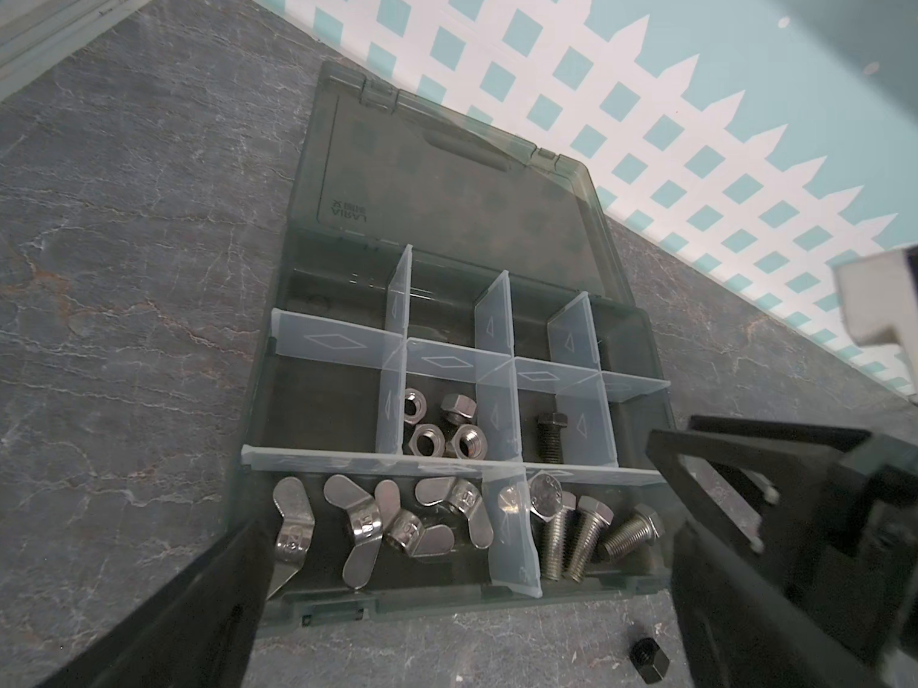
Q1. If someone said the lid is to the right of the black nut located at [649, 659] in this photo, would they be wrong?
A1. Yes

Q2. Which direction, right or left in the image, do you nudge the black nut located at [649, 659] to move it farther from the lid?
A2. Right

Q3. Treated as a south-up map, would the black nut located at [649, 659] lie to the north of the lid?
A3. Yes

